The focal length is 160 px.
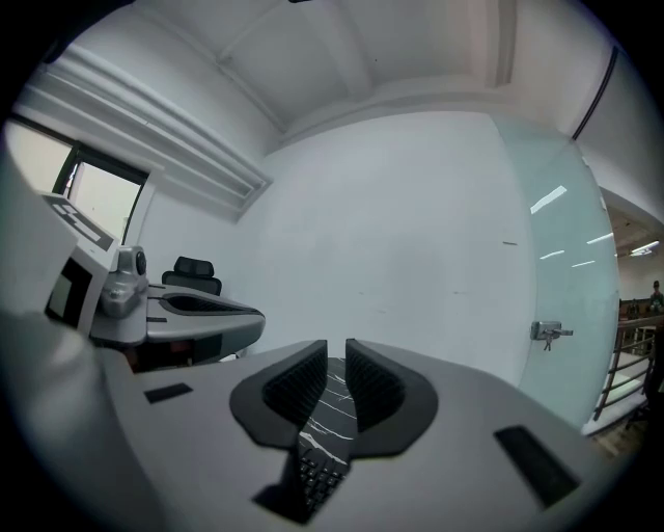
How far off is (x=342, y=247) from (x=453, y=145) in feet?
3.423

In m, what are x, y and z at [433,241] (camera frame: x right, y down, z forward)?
(0.513, -0.118, 0.738)

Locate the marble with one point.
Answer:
(334, 411)

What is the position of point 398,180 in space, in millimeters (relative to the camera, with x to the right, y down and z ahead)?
(408, -532, 889)

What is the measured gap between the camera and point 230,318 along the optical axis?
102 millimetres

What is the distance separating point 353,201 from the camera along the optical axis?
1004 millimetres

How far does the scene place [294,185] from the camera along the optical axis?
1.325 meters

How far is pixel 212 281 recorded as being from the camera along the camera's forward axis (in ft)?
4.142

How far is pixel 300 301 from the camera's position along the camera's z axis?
1.025 m

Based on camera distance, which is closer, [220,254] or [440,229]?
[440,229]

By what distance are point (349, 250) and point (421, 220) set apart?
0.451 metres

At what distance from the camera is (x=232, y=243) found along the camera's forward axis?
161.7 cm

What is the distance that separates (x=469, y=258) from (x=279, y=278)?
1.212m

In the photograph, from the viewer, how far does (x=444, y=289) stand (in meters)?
0.670

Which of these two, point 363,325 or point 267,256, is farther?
point 267,256

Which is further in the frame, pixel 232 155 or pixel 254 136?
pixel 254 136

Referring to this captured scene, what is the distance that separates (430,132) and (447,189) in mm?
549

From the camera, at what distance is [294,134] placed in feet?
6.114
